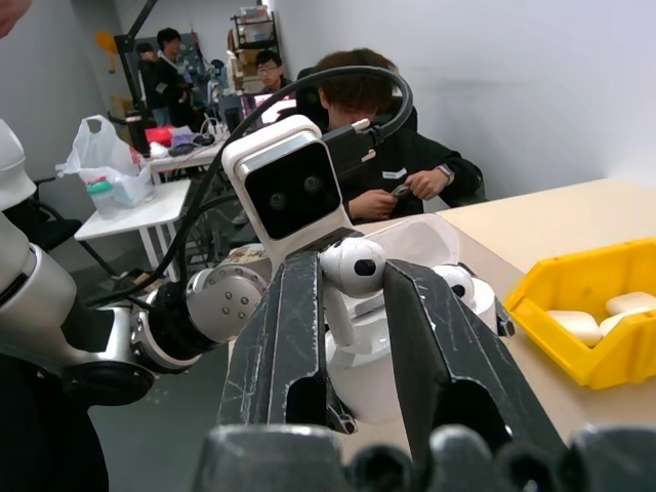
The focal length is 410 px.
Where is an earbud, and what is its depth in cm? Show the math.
Pixel: (354, 261)
Endpoints: (342, 239), (370, 294)
Apparent span = sqrt((370 - 342)**2 + (294 - 239)**2) = 62 px
Physical span ~ 1.5 cm
Distance = focal length * physical span / apparent span = 410 * 1.5 / 62 = 9.9 cm
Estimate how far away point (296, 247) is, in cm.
19.9
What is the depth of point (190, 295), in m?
0.285
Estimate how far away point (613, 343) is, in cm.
31.3
